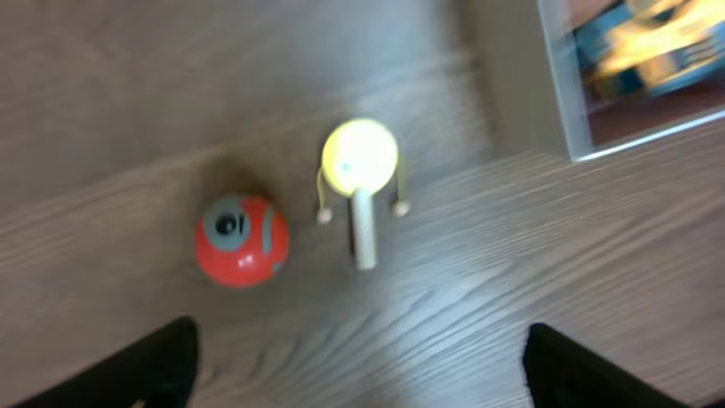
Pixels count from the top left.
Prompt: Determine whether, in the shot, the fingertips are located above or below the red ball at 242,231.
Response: Below.

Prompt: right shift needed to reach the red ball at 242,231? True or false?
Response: False.

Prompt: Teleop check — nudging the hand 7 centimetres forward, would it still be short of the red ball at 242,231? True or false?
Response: True.

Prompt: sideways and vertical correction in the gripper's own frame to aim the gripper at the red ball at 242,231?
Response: 7.0 centimetres left / 3.5 centimetres down.

